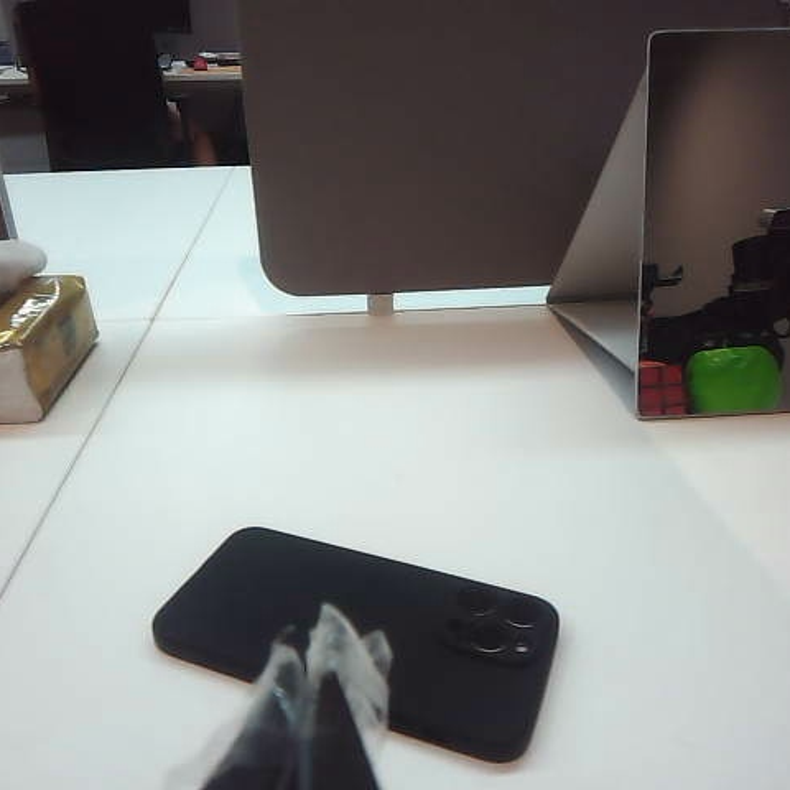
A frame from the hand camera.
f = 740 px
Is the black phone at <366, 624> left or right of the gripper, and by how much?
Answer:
2mm right
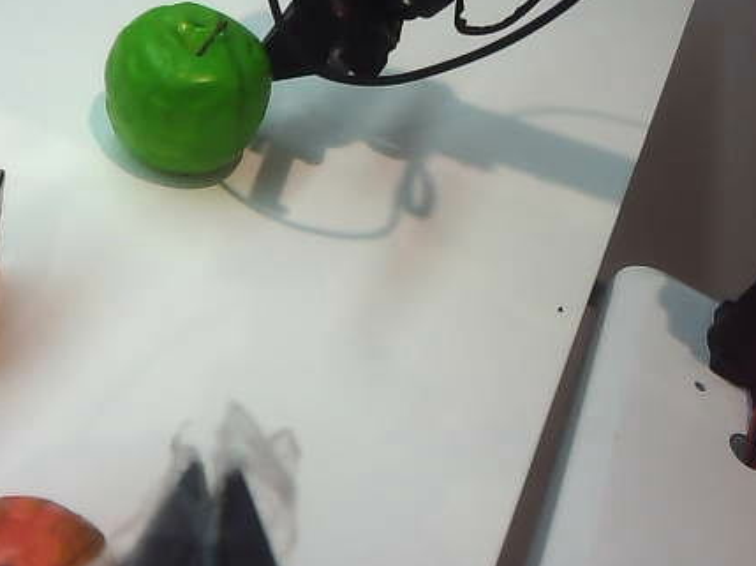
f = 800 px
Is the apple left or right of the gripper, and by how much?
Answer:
39mm left
